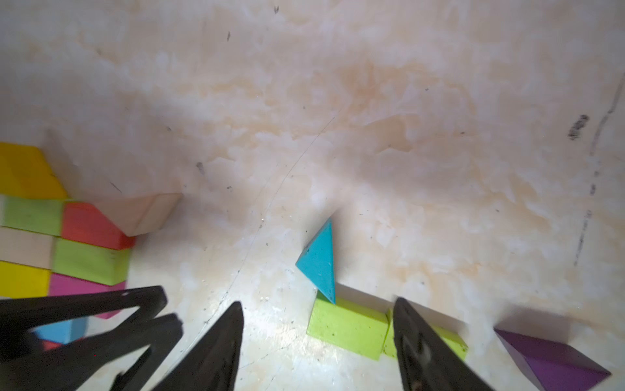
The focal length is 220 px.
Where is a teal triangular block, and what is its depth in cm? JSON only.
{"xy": [321, 264], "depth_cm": 16.2}
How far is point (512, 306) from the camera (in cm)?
17.7
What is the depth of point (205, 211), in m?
0.199
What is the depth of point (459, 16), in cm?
18.1
